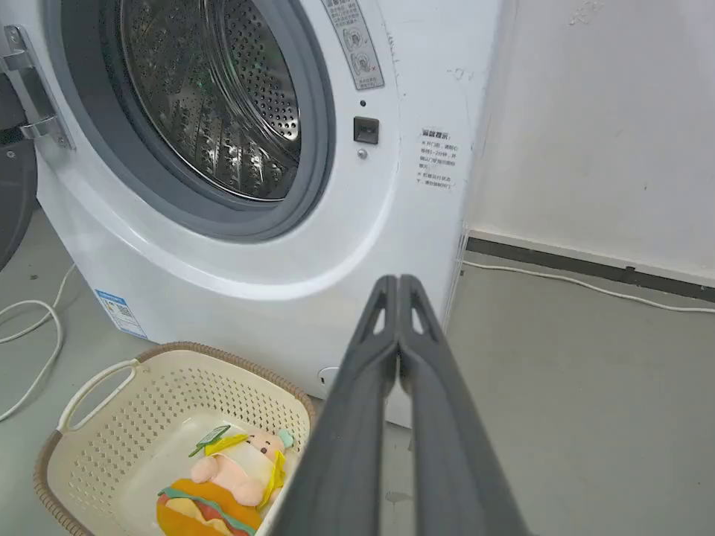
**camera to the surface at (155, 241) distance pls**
~53.9 centimetres

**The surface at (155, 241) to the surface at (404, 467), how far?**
~49.7 centimetres

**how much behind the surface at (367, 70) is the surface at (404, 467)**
~26.8 centimetres

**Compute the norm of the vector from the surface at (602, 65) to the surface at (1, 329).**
~129.6 centimetres

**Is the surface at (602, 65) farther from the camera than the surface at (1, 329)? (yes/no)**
no

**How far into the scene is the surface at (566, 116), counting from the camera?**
~68.0 centimetres

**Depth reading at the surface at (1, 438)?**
~61.5 centimetres

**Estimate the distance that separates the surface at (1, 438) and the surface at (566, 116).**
~115.3 centimetres

